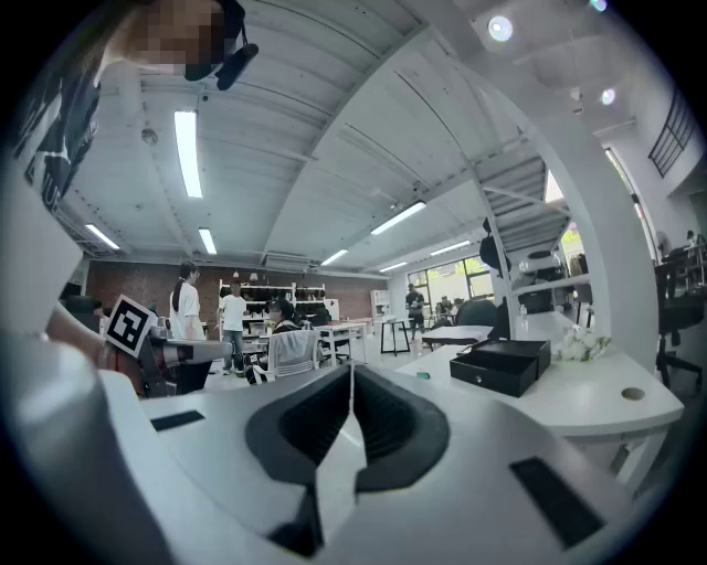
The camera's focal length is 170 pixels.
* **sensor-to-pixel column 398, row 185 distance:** 2.49 meters
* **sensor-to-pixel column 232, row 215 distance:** 2.66 meters
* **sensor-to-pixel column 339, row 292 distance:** 5.72 meters
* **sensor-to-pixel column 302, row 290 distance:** 4.88 meters
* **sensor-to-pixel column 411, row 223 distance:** 3.73 meters
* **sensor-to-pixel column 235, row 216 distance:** 2.72 meters
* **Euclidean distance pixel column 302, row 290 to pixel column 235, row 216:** 2.75 meters
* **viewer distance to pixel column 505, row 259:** 0.73 meters
